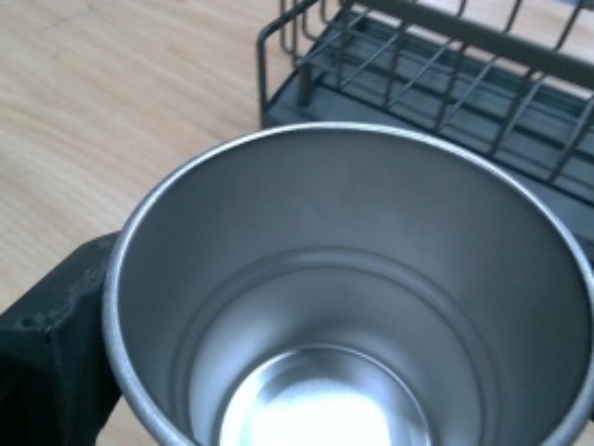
Q1. i need the depth for the steel cup near 355,312
Answer in meters. Digits only.
A1. 0.118

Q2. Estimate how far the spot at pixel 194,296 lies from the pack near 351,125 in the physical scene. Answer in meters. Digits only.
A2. not in view

